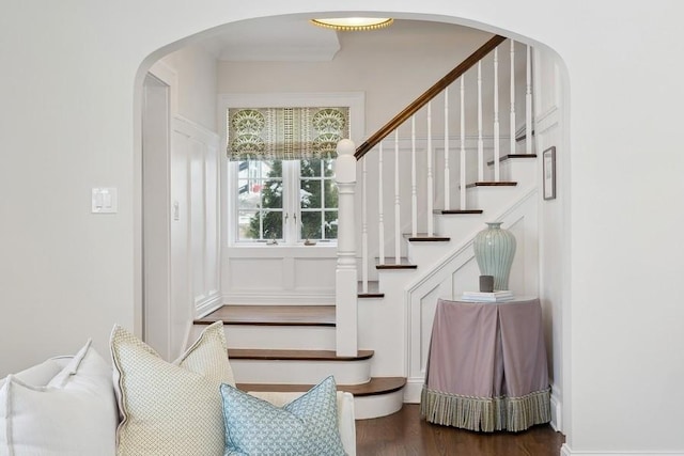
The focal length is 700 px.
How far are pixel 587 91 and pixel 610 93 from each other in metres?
0.11

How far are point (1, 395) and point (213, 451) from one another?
65 centimetres

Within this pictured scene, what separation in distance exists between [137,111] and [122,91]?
0.12 metres

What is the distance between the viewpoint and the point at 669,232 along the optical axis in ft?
10.7

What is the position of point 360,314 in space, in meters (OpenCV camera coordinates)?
(0.13, 0.58, 4.68)

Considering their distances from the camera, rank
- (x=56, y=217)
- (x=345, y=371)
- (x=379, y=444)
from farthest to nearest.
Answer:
(x=345, y=371) → (x=379, y=444) → (x=56, y=217)

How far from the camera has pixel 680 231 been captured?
129 inches

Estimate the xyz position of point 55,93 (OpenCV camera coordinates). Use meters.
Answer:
(-1.32, -0.62, 3.22)

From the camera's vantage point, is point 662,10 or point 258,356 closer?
point 662,10

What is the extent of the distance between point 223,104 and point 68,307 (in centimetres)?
314

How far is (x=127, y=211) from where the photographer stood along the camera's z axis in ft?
10.6

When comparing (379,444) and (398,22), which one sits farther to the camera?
(398,22)

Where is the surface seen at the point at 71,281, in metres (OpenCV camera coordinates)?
(-1.25, 0.25, 3.23)

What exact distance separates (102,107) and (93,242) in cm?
63

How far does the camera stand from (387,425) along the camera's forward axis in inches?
165

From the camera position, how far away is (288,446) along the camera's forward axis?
1.96 meters

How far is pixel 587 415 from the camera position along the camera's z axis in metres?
3.29

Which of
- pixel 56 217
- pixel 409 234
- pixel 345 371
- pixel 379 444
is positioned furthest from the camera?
pixel 409 234

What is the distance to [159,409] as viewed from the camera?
1.92m

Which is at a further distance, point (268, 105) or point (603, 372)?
point (268, 105)

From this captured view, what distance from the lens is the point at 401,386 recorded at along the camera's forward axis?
14.8 ft

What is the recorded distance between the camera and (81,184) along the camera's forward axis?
10.6 feet

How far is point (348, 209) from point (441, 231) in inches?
28.4
